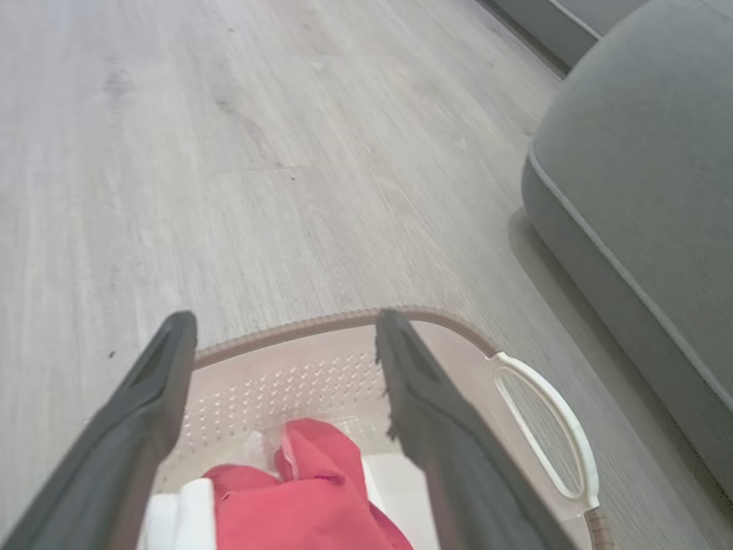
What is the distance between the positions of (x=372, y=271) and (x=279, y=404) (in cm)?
24.9

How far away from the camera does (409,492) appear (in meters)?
0.44

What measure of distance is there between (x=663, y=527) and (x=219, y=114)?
0.79m

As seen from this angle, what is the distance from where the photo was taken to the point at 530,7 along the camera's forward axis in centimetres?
111.5

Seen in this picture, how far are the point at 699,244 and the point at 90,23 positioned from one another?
3.235 ft

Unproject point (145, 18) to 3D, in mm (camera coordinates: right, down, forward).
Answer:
(-431, -505, 820)

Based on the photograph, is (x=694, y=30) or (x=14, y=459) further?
(x=694, y=30)

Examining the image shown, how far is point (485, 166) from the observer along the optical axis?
81.1 cm

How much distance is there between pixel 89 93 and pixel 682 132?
2.552ft

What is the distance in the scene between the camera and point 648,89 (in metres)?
0.49

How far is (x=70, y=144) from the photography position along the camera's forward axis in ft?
1.91

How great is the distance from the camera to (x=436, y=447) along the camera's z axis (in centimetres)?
8.1

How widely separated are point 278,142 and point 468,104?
422 millimetres

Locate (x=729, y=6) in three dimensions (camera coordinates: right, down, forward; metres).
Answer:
(0.340, -0.252, 0.452)

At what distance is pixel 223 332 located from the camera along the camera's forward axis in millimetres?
487

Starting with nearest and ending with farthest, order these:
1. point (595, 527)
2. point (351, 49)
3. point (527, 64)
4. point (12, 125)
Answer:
point (595, 527) < point (12, 125) < point (351, 49) < point (527, 64)

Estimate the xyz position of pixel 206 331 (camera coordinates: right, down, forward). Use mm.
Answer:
(-177, 62, 482)

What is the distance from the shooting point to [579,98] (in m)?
0.56

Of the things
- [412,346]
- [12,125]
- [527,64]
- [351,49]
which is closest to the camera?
[412,346]

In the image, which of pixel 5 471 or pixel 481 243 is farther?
pixel 481 243

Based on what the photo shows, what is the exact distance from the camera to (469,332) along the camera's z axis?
377mm

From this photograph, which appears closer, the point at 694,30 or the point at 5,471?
the point at 5,471

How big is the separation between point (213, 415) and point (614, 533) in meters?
0.42
